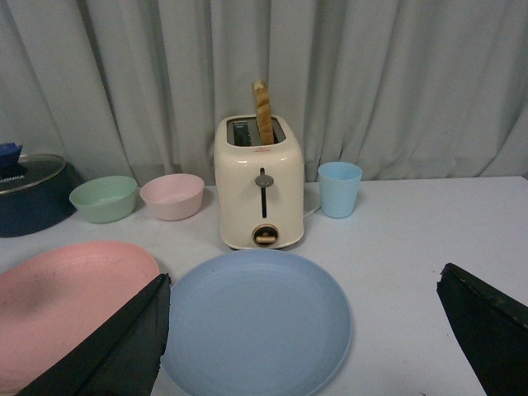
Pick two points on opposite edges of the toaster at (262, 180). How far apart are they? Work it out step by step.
Physical size: about 12.5 cm
Opposite edges: (216, 182), (303, 180)
Size in the image = sqrt((303 - 216)^2 + (182 - 180)^2) = 87 px
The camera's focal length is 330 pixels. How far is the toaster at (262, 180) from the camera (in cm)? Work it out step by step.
Depth = focal length * physical size / size in the image = 330 * 12.5 / 87 = 47.4 cm
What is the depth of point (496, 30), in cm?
54.2
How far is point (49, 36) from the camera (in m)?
0.514
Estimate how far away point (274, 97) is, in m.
0.581
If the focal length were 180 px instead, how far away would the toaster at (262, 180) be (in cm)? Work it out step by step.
Depth = focal length * physical size / size in the image = 180 * 12.5 / 87 = 25.9 cm
